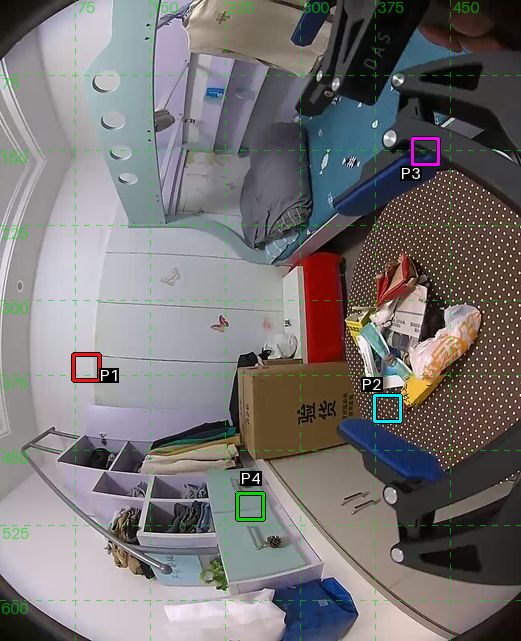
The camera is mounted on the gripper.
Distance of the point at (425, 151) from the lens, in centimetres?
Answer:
5.2 cm.
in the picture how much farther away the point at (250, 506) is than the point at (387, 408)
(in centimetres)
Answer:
33.6 cm.
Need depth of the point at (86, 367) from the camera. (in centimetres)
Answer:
146.0 cm.
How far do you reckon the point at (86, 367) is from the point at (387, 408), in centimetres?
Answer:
191.6 cm.
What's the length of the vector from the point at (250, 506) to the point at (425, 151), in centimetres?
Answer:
110.7 cm.
